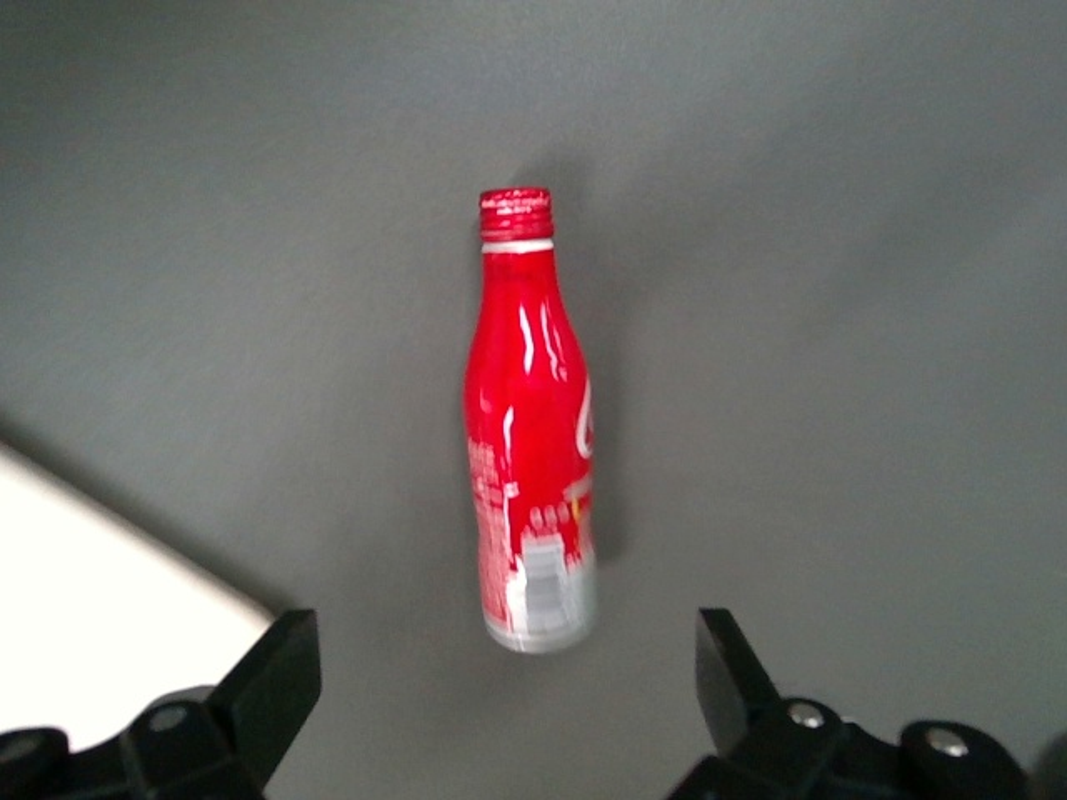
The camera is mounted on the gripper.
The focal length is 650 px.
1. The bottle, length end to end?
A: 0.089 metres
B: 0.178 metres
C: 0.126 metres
B
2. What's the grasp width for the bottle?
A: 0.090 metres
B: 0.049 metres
B
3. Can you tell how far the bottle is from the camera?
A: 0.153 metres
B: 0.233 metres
B
